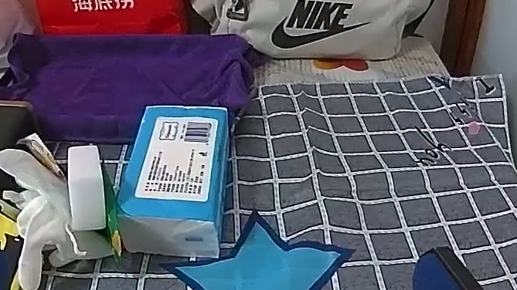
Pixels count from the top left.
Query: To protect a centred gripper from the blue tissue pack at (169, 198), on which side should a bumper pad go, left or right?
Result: Left
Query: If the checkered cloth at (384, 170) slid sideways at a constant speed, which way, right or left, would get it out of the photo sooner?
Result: Right
